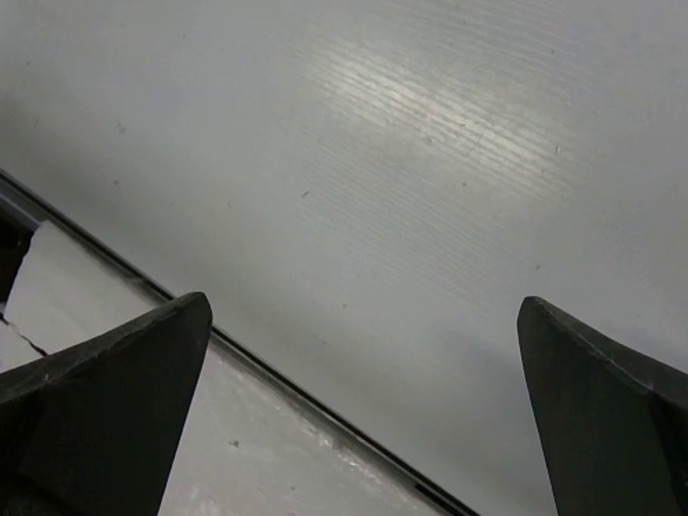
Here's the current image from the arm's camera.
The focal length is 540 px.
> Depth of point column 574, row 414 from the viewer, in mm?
103 millimeters.
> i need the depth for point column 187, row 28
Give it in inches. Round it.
15 inches.
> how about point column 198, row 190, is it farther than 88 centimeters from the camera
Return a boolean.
False
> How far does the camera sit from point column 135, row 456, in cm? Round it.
11 centimeters.
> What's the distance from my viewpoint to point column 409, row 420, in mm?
313 millimeters.
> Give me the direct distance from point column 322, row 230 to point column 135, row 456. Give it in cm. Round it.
23 centimeters.
